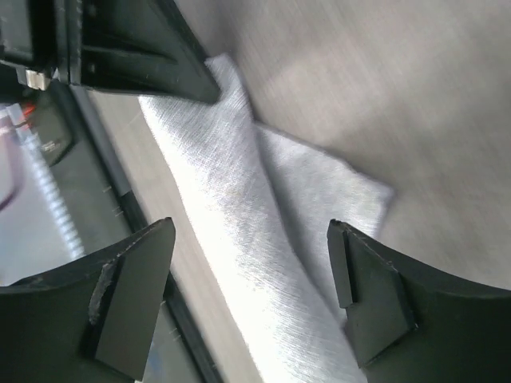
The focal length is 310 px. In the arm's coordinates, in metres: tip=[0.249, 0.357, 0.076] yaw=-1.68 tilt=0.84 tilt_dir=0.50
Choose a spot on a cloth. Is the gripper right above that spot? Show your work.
Cloth: pixel (261, 195)
Going straight down, the gripper lands at: (303, 202)
Gap right in the picture ≈ -0.020 m
Gap up in the picture ≈ 0.006 m
Picture right, in the arm's axes = (cos(yaw), sin(yaw)) = (cos(-1.68), sin(-1.68)) = (-0.109, -0.994)
Picture up, in the arm's axes = (-sin(yaw), cos(yaw)) = (0.994, -0.109)
Move = gap right * picture right + gap up * picture up = -0.020 * (-0.109, -0.994) + 0.006 * (0.994, -0.109) = (0.008, 0.019) m
Goal = tip + move = (0.249, 0.357) + (0.008, 0.019) = (0.257, 0.376) m
Distance to move = sqrt(0.008^2 + 0.019^2) = 0.021 m
Lined up (within 0.02 m)? 0.021 >= 0.02, so no
